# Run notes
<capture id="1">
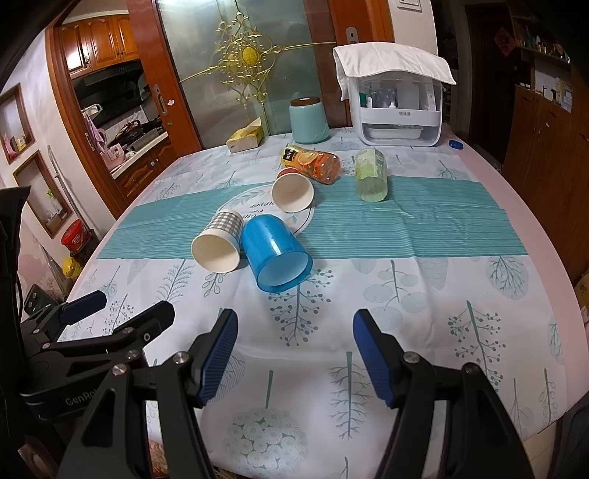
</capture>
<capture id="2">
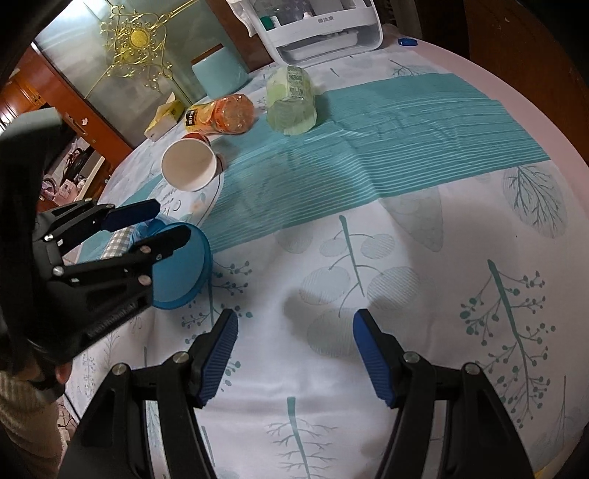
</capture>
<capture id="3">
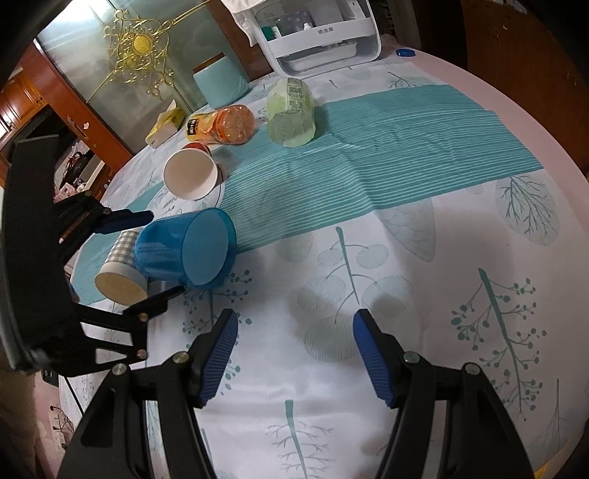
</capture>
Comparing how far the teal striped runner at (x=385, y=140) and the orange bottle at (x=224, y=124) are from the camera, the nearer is the teal striped runner.
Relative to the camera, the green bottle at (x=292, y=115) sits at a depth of 21.6 centimeters.
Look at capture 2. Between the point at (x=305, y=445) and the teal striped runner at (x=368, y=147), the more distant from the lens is the teal striped runner at (x=368, y=147).
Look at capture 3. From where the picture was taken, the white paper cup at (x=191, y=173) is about 25.6 centimeters away.
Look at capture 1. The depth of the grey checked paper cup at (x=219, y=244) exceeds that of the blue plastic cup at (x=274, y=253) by 4.8 centimeters.
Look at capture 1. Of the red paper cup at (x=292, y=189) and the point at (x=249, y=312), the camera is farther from the red paper cup at (x=292, y=189).
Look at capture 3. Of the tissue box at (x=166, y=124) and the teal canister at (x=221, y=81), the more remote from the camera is the tissue box.
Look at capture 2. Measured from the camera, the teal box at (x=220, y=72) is 36.9 centimeters away.
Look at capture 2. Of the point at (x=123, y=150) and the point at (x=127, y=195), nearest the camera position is the point at (x=127, y=195).
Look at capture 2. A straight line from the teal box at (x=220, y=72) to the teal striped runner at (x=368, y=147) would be 42.8 centimeters long.
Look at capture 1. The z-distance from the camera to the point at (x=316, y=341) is 23.4 centimeters.
